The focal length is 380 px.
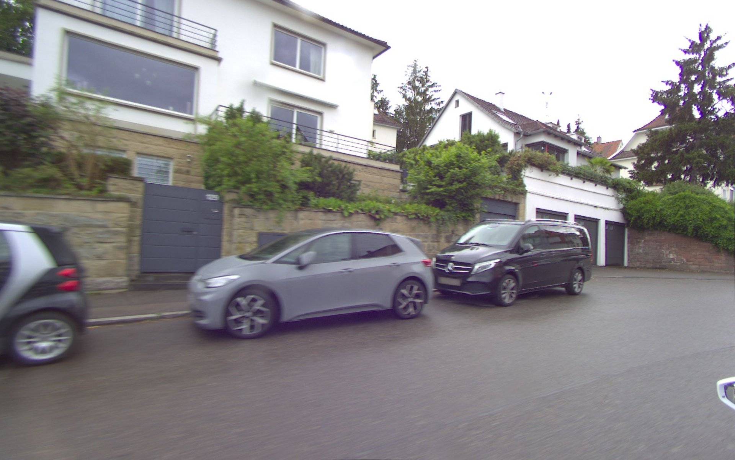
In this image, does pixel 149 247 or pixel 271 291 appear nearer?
pixel 271 291

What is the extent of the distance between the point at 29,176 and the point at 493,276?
956cm

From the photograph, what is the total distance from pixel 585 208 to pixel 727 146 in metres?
11.6

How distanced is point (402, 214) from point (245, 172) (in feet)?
16.8

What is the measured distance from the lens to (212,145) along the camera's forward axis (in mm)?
9442

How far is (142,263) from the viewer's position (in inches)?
335

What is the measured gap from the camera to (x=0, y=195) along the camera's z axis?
275 inches

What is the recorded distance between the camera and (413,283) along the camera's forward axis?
22.4 feet

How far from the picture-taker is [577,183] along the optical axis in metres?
19.3

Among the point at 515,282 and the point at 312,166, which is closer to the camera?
the point at 515,282

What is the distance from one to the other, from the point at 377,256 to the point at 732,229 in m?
20.3

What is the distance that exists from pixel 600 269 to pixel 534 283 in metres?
8.83

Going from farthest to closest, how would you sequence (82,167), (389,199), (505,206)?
(505,206) > (389,199) > (82,167)

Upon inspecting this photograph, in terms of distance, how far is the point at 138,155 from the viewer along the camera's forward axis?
1249 cm

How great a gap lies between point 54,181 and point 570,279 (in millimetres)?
12186

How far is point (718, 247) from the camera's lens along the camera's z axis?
18265mm

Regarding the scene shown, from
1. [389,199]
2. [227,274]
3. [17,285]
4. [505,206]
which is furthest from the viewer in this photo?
[505,206]

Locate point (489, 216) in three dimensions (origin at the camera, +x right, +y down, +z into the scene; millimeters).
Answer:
(4888, -645, 15452)

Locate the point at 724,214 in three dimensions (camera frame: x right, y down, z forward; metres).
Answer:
(17.01, -0.86, 18.13)

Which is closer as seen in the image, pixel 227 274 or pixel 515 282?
pixel 227 274

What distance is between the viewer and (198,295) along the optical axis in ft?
16.6

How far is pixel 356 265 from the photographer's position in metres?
6.18

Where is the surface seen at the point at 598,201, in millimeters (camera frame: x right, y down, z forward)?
(12311, -1608, 20318)
